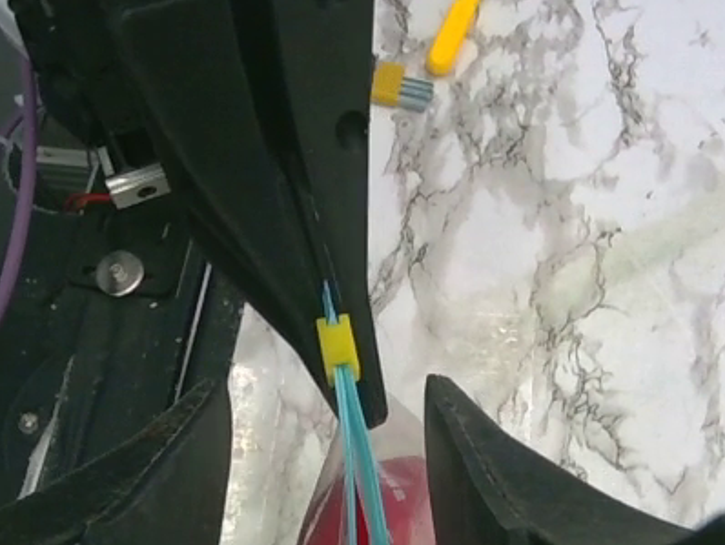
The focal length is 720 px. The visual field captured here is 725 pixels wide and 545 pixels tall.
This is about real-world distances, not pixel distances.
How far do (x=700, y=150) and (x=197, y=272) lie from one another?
1.086 ft

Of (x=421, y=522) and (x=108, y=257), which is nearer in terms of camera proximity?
(x=421, y=522)

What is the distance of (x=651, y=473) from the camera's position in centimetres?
38.2

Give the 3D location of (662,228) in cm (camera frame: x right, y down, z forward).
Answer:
(18.5, -2.7, 44.4)

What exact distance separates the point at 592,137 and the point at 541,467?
416mm

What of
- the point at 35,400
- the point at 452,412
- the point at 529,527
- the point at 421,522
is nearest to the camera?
the point at 529,527

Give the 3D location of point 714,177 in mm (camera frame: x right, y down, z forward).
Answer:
(224, -60, 457)

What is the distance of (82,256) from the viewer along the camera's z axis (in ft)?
1.451

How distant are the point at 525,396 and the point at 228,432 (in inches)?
11.33

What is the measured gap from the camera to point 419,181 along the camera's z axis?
464mm

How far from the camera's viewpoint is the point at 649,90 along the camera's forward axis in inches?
19.19

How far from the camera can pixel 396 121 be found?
1.589 ft

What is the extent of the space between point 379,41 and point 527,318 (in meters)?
0.228

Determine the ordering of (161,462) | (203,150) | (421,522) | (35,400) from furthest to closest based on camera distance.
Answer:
(35,400) > (421,522) > (203,150) > (161,462)

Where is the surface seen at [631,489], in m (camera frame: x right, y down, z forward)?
(0.144, 0.116, 0.379)

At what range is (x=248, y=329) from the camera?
42.6 centimetres

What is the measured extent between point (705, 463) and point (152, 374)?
314 millimetres

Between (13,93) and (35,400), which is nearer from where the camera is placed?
(35,400)

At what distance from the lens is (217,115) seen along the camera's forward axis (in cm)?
14.7

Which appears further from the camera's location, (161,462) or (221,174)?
(221,174)

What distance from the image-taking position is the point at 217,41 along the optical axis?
0.450ft

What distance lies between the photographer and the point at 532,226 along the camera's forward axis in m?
0.447

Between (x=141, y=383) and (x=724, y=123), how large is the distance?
0.407 m
